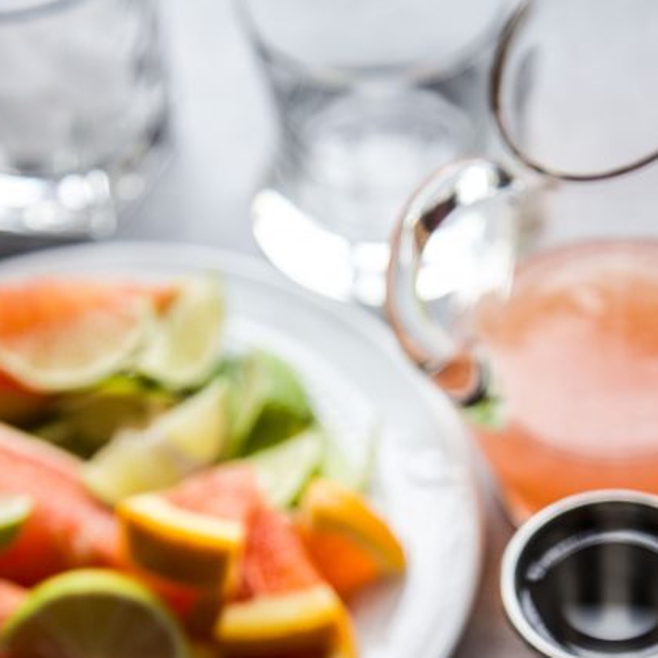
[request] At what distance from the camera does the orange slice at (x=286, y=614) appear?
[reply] 71.0 cm from the camera.
